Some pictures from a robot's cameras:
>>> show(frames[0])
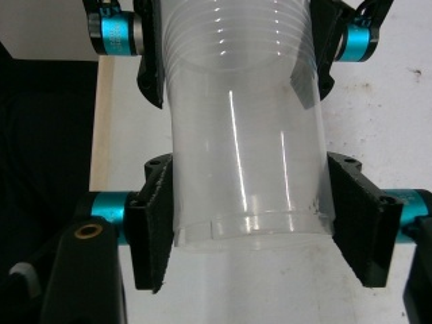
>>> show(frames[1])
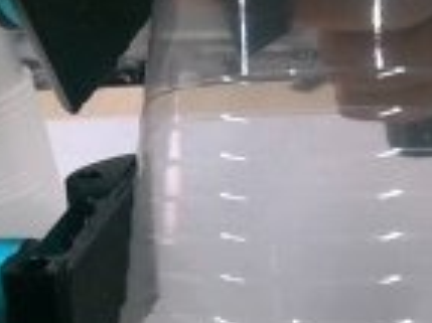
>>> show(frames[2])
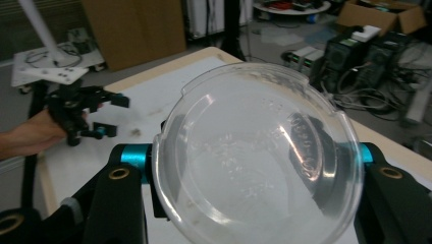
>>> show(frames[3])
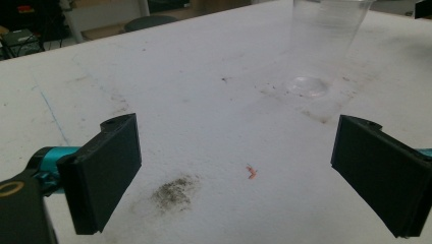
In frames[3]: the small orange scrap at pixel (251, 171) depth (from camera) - 6.2 inches.
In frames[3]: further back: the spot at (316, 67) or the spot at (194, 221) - The spot at (316, 67).
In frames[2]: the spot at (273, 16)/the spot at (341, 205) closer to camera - The spot at (341, 205).
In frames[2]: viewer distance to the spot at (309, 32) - 94.2 inches.
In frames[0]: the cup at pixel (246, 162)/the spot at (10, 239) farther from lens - The spot at (10, 239).
